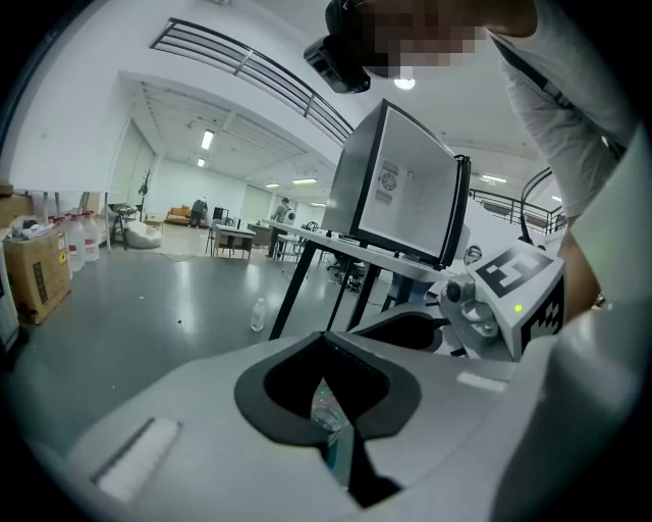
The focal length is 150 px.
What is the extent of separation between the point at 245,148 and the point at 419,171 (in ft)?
14.788

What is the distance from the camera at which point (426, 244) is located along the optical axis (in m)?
0.569

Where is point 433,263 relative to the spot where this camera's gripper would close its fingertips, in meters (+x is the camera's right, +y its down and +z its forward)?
(0.426, -0.023, 0.402)

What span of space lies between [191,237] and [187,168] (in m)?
3.111

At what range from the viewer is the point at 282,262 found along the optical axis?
9.982 ft

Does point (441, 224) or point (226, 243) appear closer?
point (441, 224)

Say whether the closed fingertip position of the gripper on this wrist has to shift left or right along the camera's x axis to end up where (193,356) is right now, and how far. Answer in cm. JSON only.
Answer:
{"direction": "left", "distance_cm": 68.9}

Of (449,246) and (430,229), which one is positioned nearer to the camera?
(449,246)

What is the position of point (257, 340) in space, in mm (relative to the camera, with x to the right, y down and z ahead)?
(-418, 557, 896)

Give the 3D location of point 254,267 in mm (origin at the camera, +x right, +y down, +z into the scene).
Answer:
(-1041, 186, 2288)

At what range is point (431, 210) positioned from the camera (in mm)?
566

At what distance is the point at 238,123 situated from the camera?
91.55 inches

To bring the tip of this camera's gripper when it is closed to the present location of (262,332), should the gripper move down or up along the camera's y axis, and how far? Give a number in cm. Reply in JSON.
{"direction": "down", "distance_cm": 49.7}

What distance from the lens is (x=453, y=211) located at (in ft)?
1.605

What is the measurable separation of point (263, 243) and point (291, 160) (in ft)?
9.408

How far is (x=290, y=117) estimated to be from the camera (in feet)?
7.130

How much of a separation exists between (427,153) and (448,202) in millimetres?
219

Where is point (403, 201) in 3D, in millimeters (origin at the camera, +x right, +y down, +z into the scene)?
(394, -258, 652)

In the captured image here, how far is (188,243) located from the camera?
3.253 meters

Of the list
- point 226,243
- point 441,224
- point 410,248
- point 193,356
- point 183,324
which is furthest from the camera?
point 226,243

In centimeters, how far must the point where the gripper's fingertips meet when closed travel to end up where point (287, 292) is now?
62.2

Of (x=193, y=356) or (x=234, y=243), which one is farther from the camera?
(x=234, y=243)

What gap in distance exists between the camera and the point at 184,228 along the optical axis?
4.749 m

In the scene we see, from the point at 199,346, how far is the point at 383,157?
137.1 cm

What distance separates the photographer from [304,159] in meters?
3.689

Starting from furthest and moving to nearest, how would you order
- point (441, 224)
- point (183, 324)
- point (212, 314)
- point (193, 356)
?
point (212, 314) > point (183, 324) > point (193, 356) > point (441, 224)

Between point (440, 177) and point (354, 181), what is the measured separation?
449 mm
